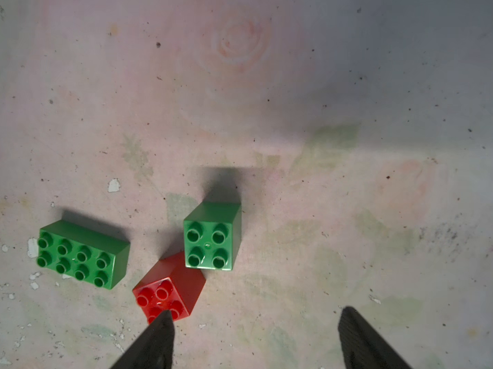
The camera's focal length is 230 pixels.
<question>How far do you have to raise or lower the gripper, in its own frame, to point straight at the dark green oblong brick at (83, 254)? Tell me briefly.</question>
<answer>Go 4.2 cm down.</answer>
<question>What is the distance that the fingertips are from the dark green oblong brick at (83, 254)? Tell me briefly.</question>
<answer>Around 16.5 cm, I'd say.</answer>
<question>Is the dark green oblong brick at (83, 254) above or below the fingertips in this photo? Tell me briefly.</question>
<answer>In the photo, the dark green oblong brick at (83, 254) is above the fingertips.</answer>
